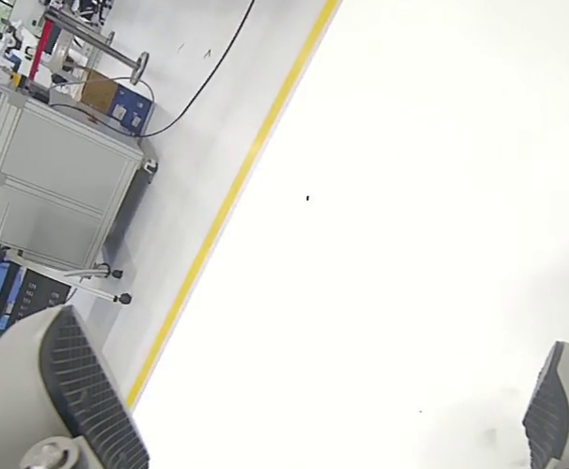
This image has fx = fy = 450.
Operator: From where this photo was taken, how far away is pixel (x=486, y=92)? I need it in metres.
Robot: About 0.257 metres.
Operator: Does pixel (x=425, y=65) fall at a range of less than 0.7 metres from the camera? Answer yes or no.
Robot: Yes.
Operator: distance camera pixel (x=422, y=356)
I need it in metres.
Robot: About 0.224 metres.
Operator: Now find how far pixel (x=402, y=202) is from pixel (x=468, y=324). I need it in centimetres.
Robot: About 9.4 centimetres.
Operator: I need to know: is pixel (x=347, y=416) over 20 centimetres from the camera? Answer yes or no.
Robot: Yes.
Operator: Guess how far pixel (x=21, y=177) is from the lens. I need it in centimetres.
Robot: About 300.6 centimetres.
